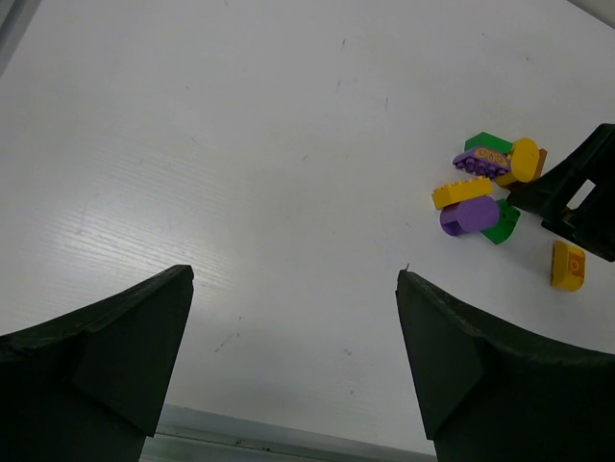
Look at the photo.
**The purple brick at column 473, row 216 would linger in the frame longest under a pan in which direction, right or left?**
right

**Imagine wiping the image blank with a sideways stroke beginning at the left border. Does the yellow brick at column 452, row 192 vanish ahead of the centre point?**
no

